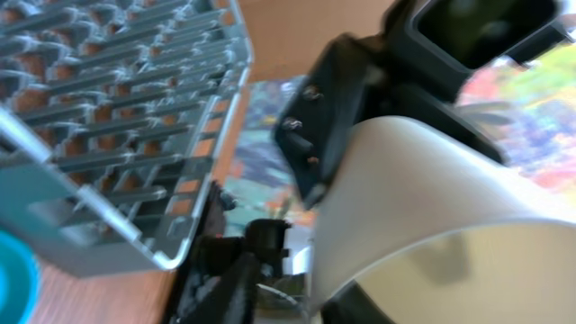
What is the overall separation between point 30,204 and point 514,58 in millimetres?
310

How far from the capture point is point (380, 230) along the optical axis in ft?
0.234

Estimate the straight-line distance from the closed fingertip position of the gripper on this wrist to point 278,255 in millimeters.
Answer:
328

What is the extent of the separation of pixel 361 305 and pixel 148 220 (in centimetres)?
34.2

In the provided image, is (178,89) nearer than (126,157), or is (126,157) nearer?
(126,157)

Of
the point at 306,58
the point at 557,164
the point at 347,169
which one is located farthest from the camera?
the point at 557,164

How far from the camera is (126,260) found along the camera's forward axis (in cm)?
26.8

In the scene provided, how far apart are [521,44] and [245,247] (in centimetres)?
39.4

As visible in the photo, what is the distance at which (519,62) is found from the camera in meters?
0.131

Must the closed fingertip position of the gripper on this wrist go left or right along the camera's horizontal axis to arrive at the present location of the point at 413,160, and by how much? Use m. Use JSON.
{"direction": "right", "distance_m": 0.037}

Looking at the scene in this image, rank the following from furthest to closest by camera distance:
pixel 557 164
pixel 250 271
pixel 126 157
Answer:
pixel 557 164, pixel 126 157, pixel 250 271

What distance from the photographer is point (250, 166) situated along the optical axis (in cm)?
109.9

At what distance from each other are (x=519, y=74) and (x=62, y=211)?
1.034m

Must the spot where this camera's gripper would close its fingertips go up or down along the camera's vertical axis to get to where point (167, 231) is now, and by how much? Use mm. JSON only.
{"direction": "down", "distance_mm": 44}

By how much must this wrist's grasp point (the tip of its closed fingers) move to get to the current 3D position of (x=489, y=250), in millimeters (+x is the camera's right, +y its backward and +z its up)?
(77, -15, 0)

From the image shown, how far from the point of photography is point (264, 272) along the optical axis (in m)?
0.408

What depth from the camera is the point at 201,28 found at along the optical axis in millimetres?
484

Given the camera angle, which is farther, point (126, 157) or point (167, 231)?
point (167, 231)

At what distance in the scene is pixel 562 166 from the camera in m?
0.983

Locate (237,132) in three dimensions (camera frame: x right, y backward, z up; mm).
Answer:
(-131, -738, 77)

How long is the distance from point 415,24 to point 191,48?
0.367 meters

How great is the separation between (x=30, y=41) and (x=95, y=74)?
0.056m

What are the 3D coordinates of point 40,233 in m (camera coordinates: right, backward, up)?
(-0.203, -0.236, -0.057)

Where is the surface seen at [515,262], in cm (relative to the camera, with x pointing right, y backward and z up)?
(8.1, -10.4, -3.6)

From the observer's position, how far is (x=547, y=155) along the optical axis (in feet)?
3.159

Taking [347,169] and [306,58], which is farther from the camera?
[306,58]

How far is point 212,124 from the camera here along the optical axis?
47.2cm
